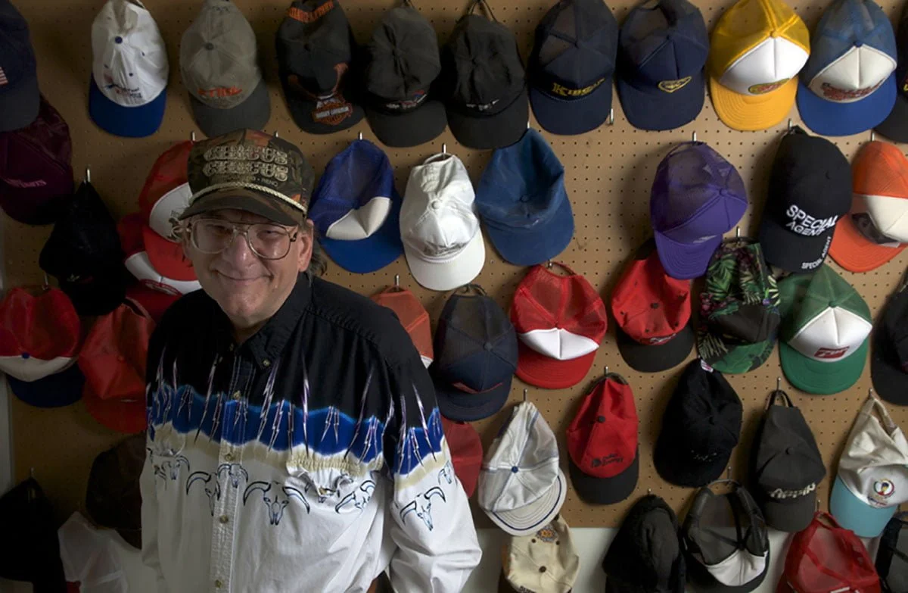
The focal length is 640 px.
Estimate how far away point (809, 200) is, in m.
1.745
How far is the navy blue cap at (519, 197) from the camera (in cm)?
177.4
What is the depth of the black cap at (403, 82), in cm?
162.2
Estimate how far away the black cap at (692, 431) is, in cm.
188.6
